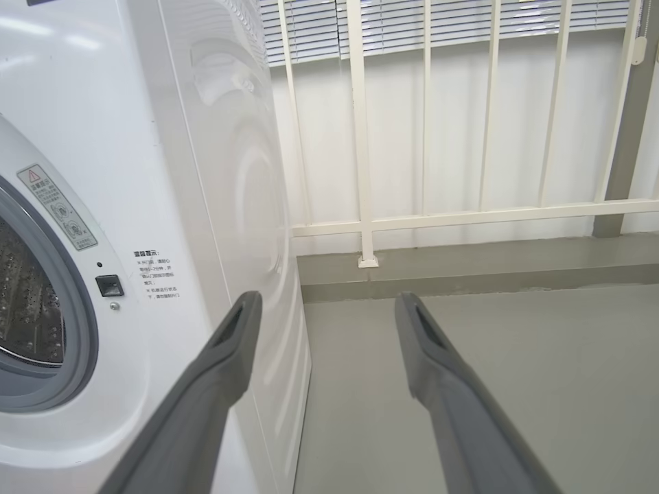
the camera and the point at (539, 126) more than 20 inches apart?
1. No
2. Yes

2. Yes

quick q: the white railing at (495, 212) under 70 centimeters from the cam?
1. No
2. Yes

1. No

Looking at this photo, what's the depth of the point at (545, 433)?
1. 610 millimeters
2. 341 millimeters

1. 610 millimeters

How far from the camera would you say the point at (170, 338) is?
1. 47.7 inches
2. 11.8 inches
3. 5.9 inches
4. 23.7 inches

2. 11.8 inches

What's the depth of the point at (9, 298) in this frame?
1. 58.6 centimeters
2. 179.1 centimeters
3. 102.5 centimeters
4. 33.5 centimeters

1. 58.6 centimeters

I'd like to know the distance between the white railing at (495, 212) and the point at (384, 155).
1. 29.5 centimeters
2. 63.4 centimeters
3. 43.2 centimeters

3. 43.2 centimeters

